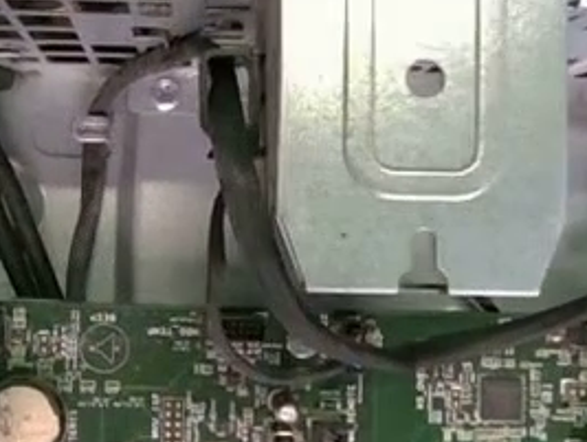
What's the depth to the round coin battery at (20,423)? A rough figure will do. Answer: roughly 210 millimeters
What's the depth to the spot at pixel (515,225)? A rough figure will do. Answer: roughly 149 millimeters
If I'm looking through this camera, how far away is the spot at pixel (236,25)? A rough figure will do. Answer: roughly 177 millimeters
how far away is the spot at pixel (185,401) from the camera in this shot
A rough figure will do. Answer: roughly 222 millimeters
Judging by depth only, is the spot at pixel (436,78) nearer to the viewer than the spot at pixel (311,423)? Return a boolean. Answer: true
